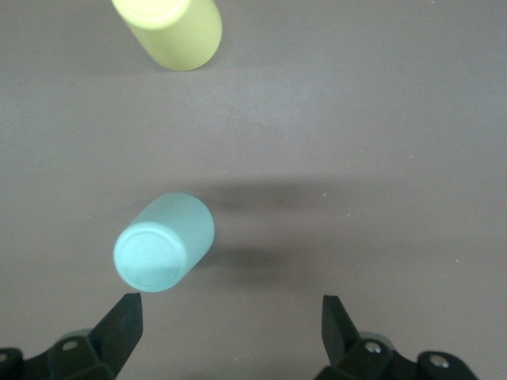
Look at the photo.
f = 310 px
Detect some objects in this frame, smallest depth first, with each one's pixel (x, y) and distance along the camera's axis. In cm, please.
1. yellow-green plastic cup: [178, 35]; 22.4 cm
2. light blue plastic cup: [175, 230]; 23.1 cm

